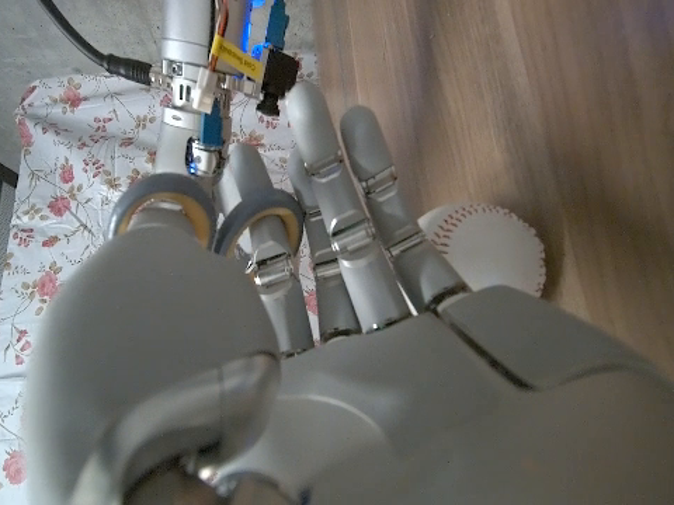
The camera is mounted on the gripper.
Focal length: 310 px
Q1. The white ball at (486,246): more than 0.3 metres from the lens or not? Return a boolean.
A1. false

